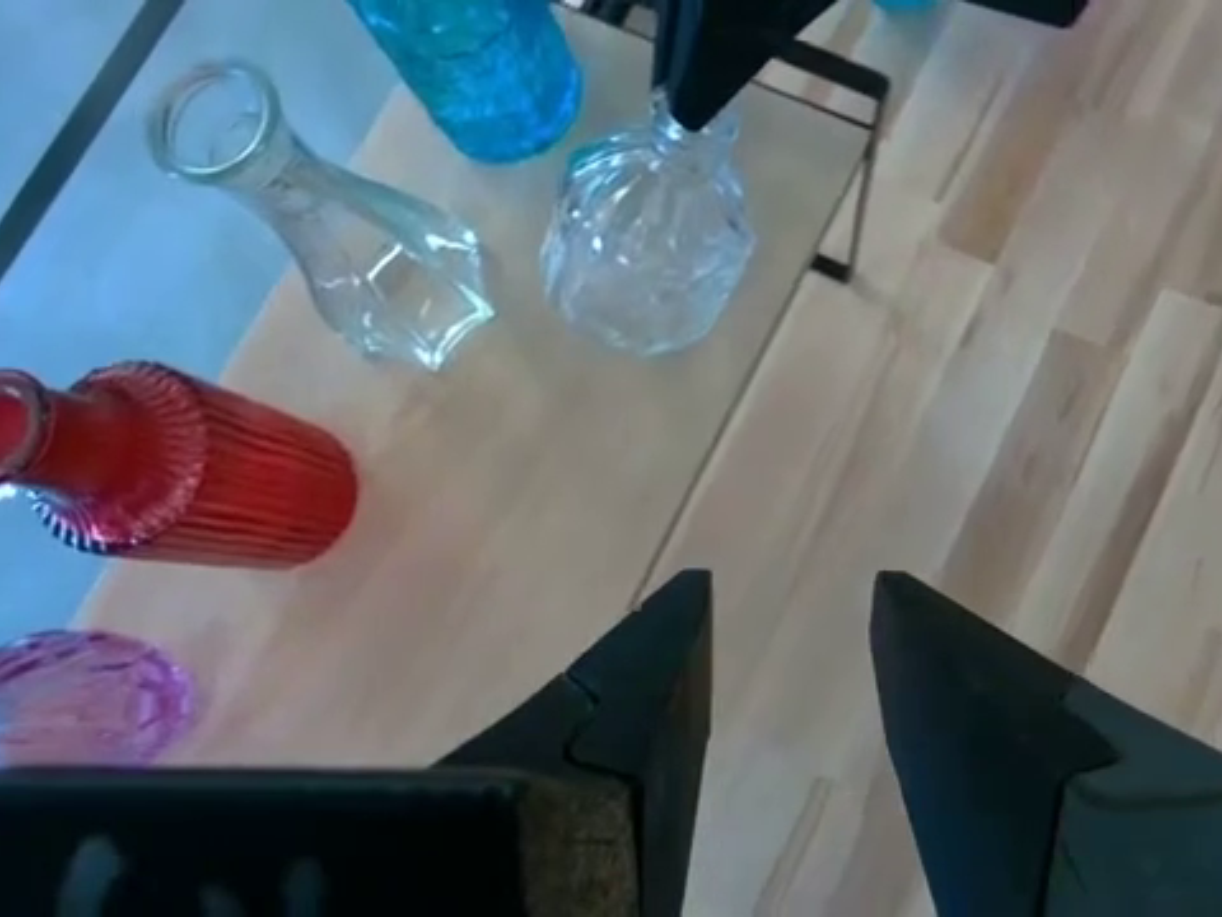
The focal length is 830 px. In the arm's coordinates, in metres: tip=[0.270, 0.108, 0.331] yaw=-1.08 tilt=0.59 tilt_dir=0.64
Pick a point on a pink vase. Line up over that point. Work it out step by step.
Pink vase: at (36, 709)
Spot straight below the gripper: (815, 648)
Gap right in the image ≈ -0.238 m
Gap up in the image ≈ -0.020 m
Image right, in the arm's axes = (cos(yaw), sin(yaw)) = (cos(-1.08), sin(-1.08)) = (0.471, -0.882)
Image up, in the arm's axes = (-sin(yaw), cos(yaw)) = (0.882, 0.471)
Move = gap right × image right + gap up × image up = -0.238 × (0.471, -0.882) + (-0.020) × (0.882, 0.471) = (-0.130, 0.200) m
New position = tip + move = (0.270, 0.108) + (-0.130, 0.200) = (0.140, 0.308) m
Length of the move = √((-0.130)² + 0.200²) = 0.239 m
Lined up before the move (within 0.02 m)? 0.239 ≥ 0.02, so no
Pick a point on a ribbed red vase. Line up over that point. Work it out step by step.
Ribbed red vase: at (164, 472)
Spot straight below the gripper: (815, 648)
Gap right in the image ≈ -0.182 m
Gap up in the image ≈ 0.046 m
Image right, in the arm's axes = (cos(yaw), sin(yaw)) = (cos(-1.08), sin(-1.08)) = (0.471, -0.882)
Image up, in the arm's axes = (-sin(yaw), cos(yaw)) = (0.882, 0.471)
Move = gap right × image right + gap up × image up = -0.182 × (0.471, -0.882) + 0.046 × (0.882, 0.471) = (-0.045, 0.182) m
New position = tip + move = (0.270, 0.108) + (-0.045, 0.182) = (0.225, 0.290) m
Length of the move = √((-0.045)² + 0.182²) = 0.187 m
Lined up before the move (within 0.02 m)? 0.187 ≥ 0.02, so no
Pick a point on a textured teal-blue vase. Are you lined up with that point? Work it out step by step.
Textured teal-blue vase: at (482, 62)
Spot straight below the gripper: (815, 648)
Gap right in the image ≈ -0.109 m
Gap up in the image ≈ 0.198 m
Image right, in the arm's axes = (cos(yaw), sin(yaw)) = (cos(-1.08), sin(-1.08)) = (0.471, -0.882)
Image up, in the arm's axes = (-sin(yaw), cos(yaw)) = (0.882, 0.471)
Move = gap right × image right + gap up × image up = -0.109 × (0.471, -0.882) + 0.198 × (0.882, 0.471) = (0.123, 0.189) m
New position = tip + move = (0.270, 0.108) + (0.123, 0.189) = (0.393, 0.297) m
Length of the move = √(0.123² + 0.189²) = 0.225 m
Lined up (within 0.02 m)? 0.225 ≥ 0.02, so no
